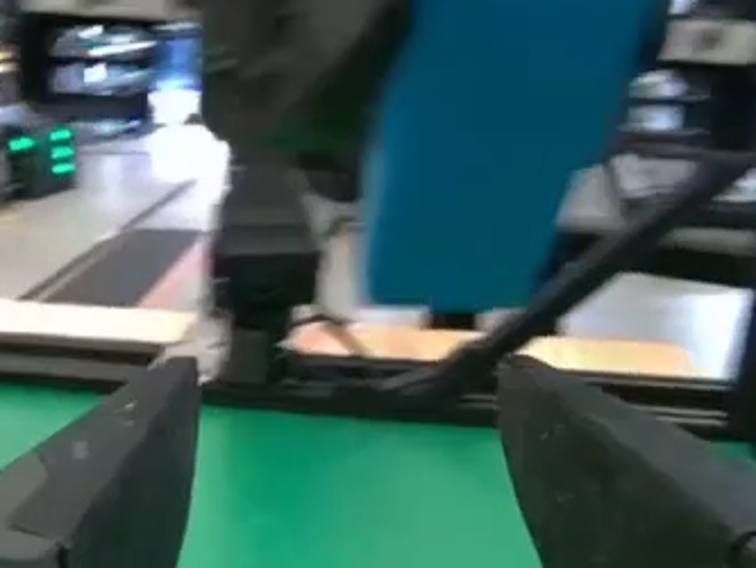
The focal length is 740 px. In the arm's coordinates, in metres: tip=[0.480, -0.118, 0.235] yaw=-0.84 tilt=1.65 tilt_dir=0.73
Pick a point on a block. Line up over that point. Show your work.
Block: at (514, 110)
Spot straight below the gripper: below the picture
Gap right in the picture ≈ 0.024 m
Gap up in the picture ≈ 0.010 m
Picture right, in the arm's axes = (cos(yaw), sin(yaw)) = (cos(-0.84), sin(-0.84)) = (0.667, -0.745)
Picture up, in the arm's axes = (-sin(yaw), cos(yaw)) = (0.745, 0.667)
Move = gap right · picture right + gap up · picture up = 0.024 · (0.667, -0.745) + 0.010 · (0.745, 0.667) = (0.023, -0.011) m
New position = tip + move = (0.480, -0.118) + (0.023, -0.011) = (0.503, -0.129) m
Distance to move = √(0.023² + (-0.011)²) = 0.025 m
Lined up before the move (within 0.02 m)? 0.025 ≥ 0.02, so no
